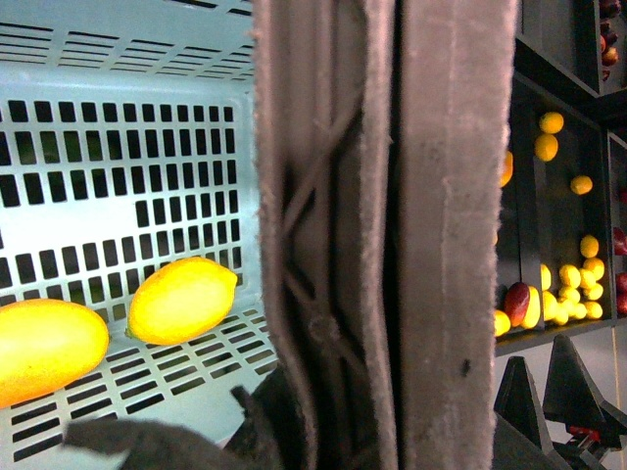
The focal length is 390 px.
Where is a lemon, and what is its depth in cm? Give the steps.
Position in the image: (183, 299)
Edge pixels: (131, 301), (233, 301)
Apparent size = 233 − 131 = 102 px
Actual size ≈ 7.6 cm
Depth = focal length × actual size / apparent size = 390 × 7.6 / 102 = 29.1 cm
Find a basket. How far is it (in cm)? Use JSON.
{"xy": [126, 147], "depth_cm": 29.2}
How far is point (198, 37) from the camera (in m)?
0.212
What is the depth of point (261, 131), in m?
0.074
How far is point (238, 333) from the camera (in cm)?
31.9
